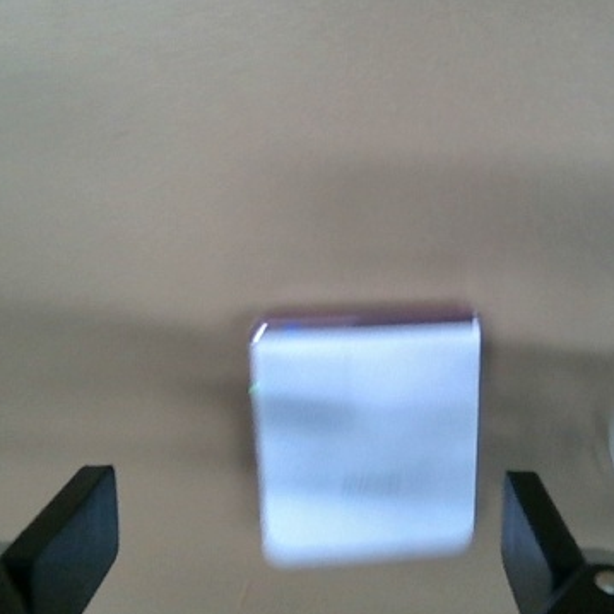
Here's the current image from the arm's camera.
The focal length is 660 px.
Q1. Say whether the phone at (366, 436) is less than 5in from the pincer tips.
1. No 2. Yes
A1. 2

